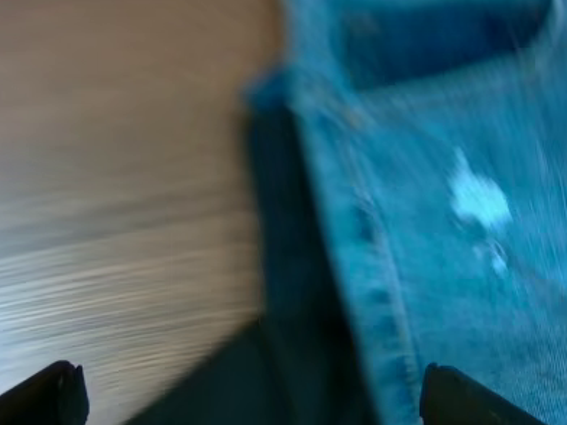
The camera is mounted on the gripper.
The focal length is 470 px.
In image terms, is the denim left of the end effector? Answer yes or no. no
Going 190 millimetres along the direction the fingers point: short of the denim still? Answer yes or no. no
